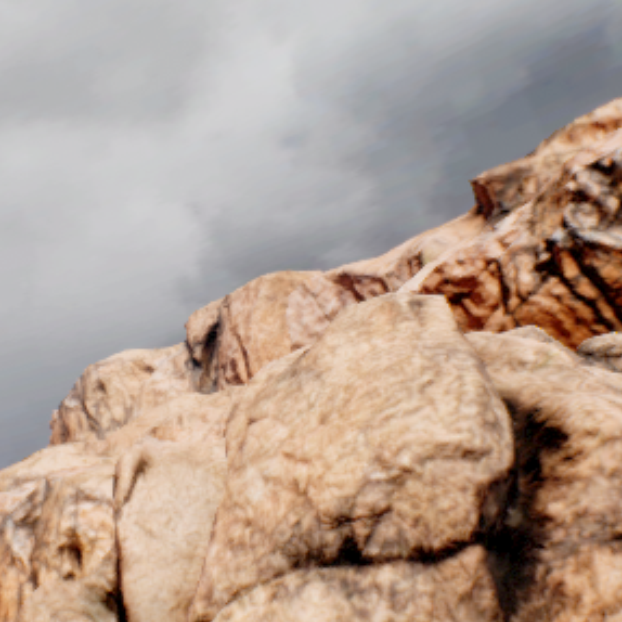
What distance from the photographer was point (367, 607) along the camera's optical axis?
15.7 ft

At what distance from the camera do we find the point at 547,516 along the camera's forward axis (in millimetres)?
4749

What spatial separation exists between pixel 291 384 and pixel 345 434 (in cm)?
96

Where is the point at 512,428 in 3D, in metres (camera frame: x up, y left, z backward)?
(-0.81, -1.33, -5.16)

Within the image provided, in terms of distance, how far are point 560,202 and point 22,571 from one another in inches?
2006

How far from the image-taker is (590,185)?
5988cm

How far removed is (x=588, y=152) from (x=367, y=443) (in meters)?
63.1

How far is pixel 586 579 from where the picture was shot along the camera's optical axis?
4.37m

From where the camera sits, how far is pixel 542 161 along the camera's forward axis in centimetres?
8053

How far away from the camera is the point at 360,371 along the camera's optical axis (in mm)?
5667

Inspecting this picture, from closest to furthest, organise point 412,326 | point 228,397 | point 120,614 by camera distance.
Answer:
1. point 412,326
2. point 120,614
3. point 228,397

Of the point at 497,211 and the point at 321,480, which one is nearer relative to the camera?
the point at 321,480

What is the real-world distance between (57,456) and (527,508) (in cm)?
6956

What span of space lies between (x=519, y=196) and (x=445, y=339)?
78132 millimetres

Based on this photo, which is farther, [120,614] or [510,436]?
[120,614]

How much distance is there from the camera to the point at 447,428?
4966 mm

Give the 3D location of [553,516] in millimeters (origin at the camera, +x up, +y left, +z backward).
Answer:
(-1285, -1454, -4718)

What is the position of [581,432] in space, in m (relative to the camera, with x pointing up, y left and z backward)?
(-0.78, -1.67, -4.86)

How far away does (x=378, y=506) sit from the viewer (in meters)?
4.93

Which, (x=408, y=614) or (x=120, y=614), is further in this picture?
(x=120, y=614)

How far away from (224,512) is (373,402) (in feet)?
5.21

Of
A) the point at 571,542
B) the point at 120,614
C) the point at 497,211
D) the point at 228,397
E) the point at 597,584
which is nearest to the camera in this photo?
the point at 597,584

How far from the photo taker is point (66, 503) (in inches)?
1936
